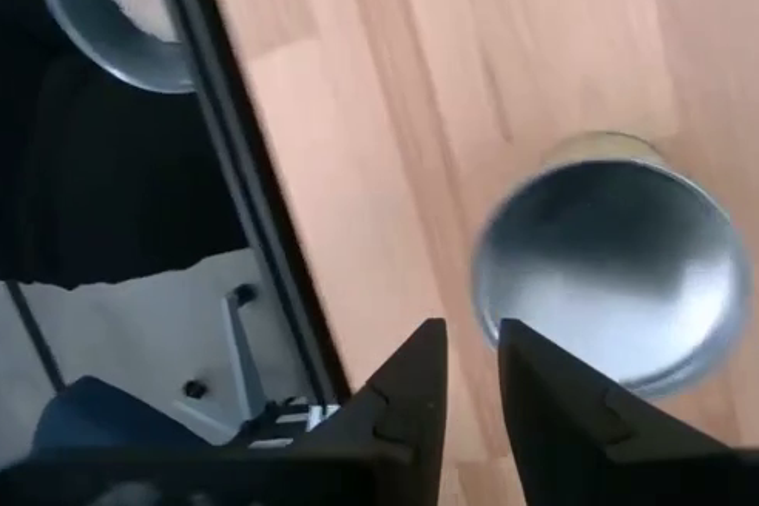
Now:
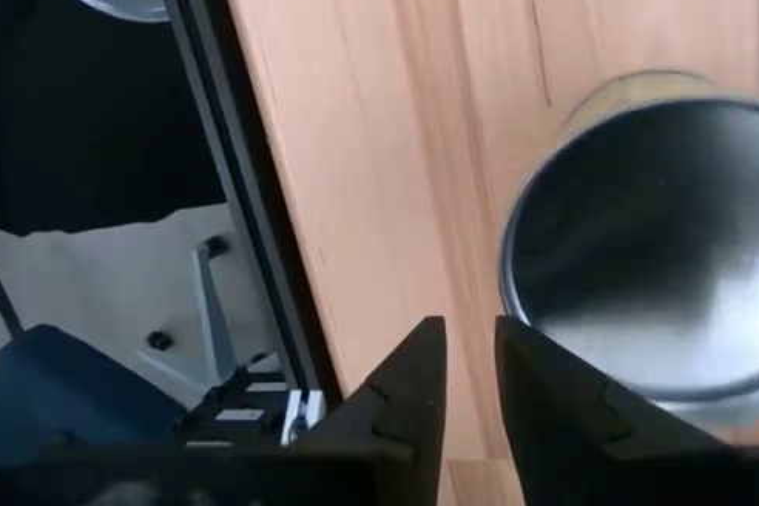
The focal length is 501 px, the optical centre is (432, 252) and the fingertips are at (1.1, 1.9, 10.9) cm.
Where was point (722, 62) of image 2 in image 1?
[652, 119]
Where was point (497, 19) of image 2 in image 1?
[463, 85]
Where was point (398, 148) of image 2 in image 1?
[390, 191]
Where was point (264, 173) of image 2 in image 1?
[280, 217]
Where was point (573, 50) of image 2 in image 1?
[530, 109]
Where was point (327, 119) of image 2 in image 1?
[330, 172]
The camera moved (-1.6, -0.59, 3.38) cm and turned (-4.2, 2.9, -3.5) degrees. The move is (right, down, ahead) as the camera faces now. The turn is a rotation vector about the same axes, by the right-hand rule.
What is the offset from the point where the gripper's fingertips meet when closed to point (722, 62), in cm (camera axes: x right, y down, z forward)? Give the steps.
In image 1: (652, 119)
Lens distortion: small
With the camera's turn undone = (652, 119) rotated by (4.2, -2.9, 3.5) degrees = (635, 95)
Parallax in x = 635 − 722 = -87 px
Pixels from centre = 635 − 432 = 203 px
Depth = (focal length × move right − pixels from centre × move ahead) / parallax = (501 × (-1.6) − 203 × 3.38) / (-87) = (-801.6 − 686.14) / (-87) = -1487.74 / (-87) = 17.1 cm
Right of the camera ≈ 10.0 cm
Down from the camera ≈ -6.6 cm
Offset = (right, down, depth) − fingertips = (10.0, -6.6, 17.1) − (1.1, 1.9, 10.9) = (8.9, -8.5, 6.2) cm
Between the fingers? no
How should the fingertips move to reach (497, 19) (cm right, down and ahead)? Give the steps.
In image 1: (463, 85)
Lens distortion: small
With the camera's turn undone = (463, 85) rotated by (4.2, -2.9, 3.5) degrees = (450, 45)
Parallax in x = 450 − 497 = -47 px
Pixels from centre = 450 − 432 = 18 px
Depth = (focal length × move right − pixels from centre × move ahead) / parallax = (501 × (-1.6) − 18 × 3.38) / (-47) = (-801.6 − 60.84) / (-47) = -862.44 / (-47) = 18.3 cm
Right of the camera = (x − centre x) × depth / focal length = (497 − 432) × 18.3 / 501 = 2.4 cm
Down from the camera = (y − centre y) × depth / focal length = (19 − 252) × 18.3 / 501 = -8.5 cm
Offset = (right, down, depth) − fingertips = (2.4, -8.5, 18.3) − (1.1, 1.9, 10.9) = (1.3, -10.4, 7.4) cm
Between the fingers? no
